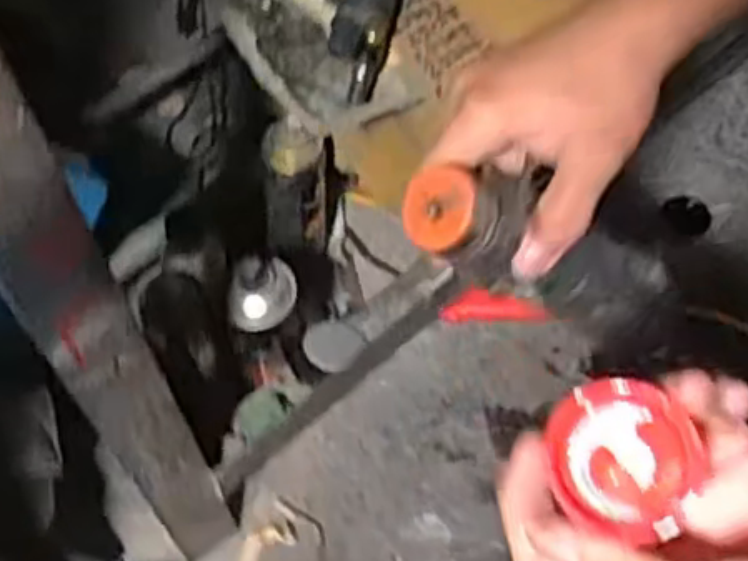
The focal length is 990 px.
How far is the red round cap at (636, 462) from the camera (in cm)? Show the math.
Endpoints: (627, 377), (629, 547)
Physical size ≈ 5.3 cm
Size in pixels = √((629 - 627)² + (547 - 377)²) = 170 px
Distance from the camera = focal length × physical size / size in pixels = 990 × 5.3 / 170 = 30.9 cm
